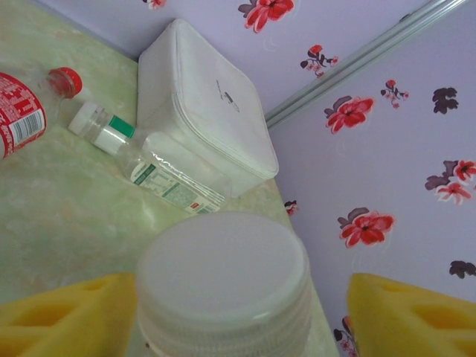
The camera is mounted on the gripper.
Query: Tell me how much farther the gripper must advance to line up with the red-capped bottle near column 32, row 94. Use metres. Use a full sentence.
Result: The fingertips would draw level with the red-capped bottle near column 32, row 94 after a forward move of 0.171 metres.
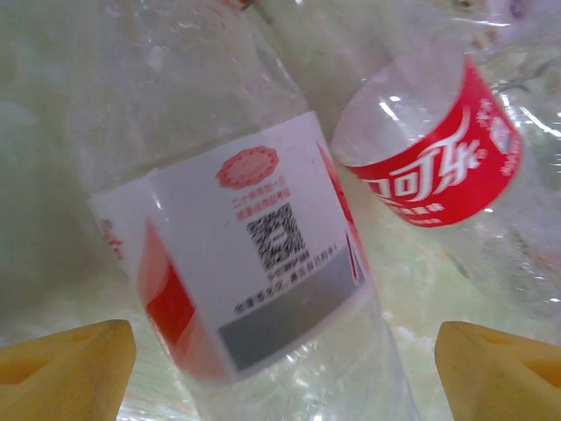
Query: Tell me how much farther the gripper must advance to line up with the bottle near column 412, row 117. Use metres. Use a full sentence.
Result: The fingertips would draw level with the bottle near column 412, row 117 after a forward move of 0.045 metres.
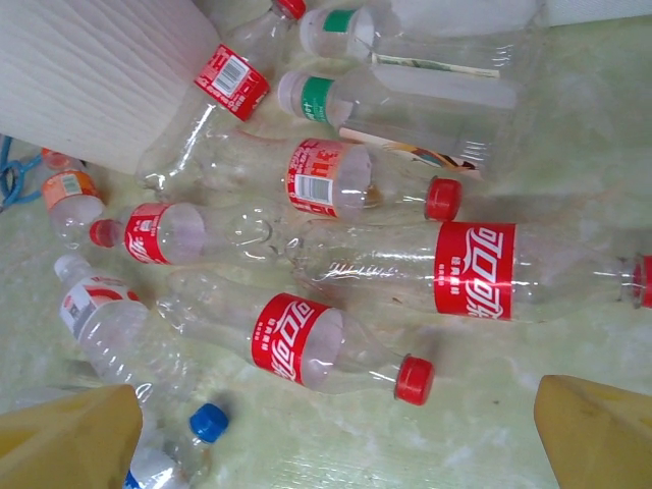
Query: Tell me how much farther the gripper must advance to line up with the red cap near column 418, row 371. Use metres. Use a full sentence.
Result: The fingertips would draw level with the red cap near column 418, row 371 after a forward move of 0.132 metres.
